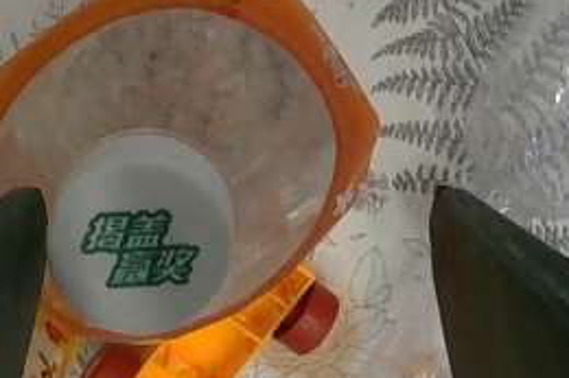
**distance camera the white cap
A rough figure will do. Write numbers in words.**
five inches

**How wide does the white cap measure? A rough figure will do. Write numbers in words.**
one inch

